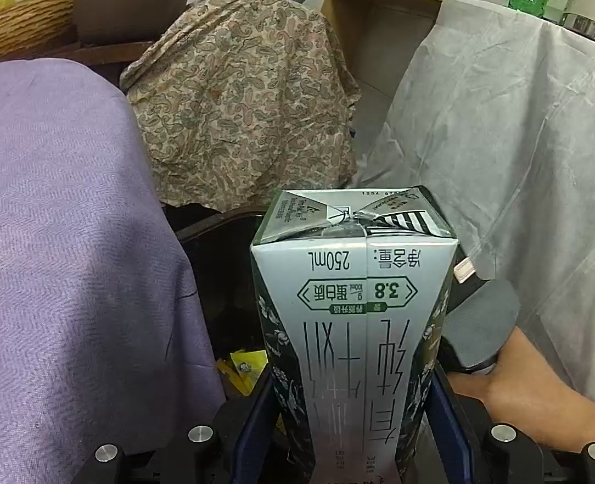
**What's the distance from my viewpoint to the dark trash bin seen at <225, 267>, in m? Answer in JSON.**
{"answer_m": 0.431}

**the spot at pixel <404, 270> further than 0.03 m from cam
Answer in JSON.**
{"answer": true}

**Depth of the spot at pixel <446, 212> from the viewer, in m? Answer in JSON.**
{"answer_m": 0.484}

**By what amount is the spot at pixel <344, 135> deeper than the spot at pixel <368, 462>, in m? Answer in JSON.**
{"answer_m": 0.731}

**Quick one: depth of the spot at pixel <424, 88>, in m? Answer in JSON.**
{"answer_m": 0.510}

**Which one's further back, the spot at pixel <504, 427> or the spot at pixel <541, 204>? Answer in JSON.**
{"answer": "spot at pixel <541, 204>"}

